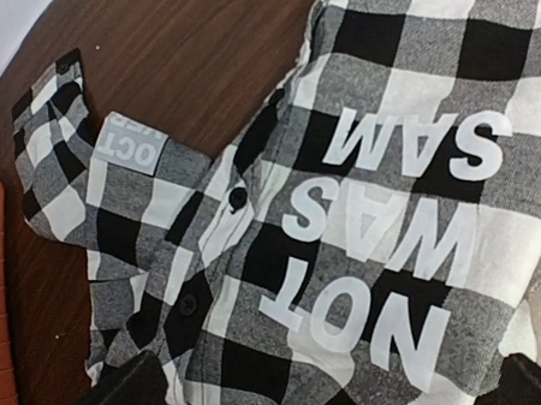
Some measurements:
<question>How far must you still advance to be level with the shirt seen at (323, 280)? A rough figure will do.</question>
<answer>4 inches.</answer>
